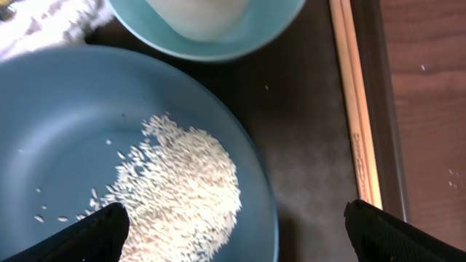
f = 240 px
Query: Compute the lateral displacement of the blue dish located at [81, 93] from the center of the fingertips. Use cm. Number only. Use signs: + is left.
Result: 9.4
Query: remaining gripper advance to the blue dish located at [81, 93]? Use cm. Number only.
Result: 7.0
